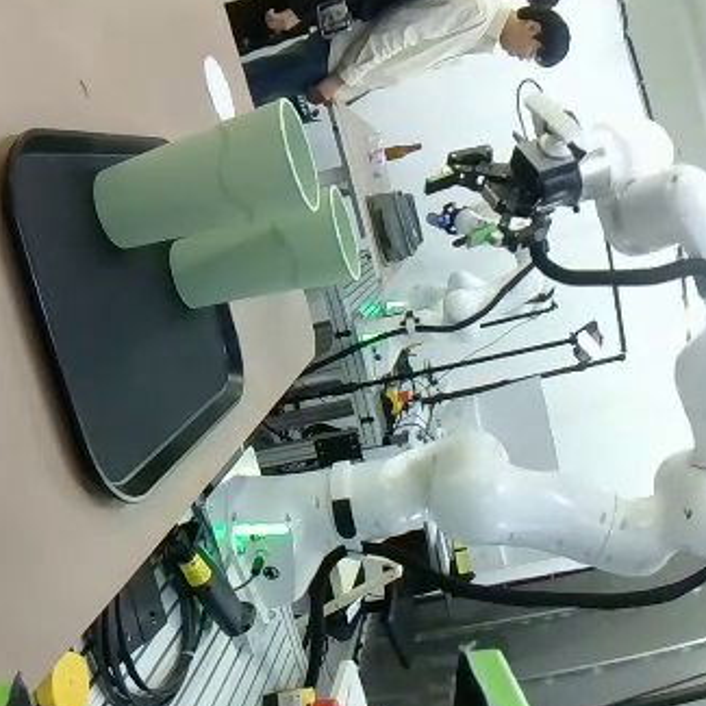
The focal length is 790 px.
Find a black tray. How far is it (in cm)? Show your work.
Location: (148, 368)
Opposite edges: (69, 133), (181, 457)
Size in the image = sqrt((181 - 69)^2 + (457 - 133)^2) = 343 px
Real size ≈ 26.8 cm
Depth = focal length * real size / size in the image = 790 * 26.8 / 343 = 61.7 cm
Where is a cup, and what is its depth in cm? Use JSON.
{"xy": [240, 172], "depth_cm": 52.2}
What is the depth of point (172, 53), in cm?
85.3
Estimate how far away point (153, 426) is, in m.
0.611
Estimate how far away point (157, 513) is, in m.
0.585
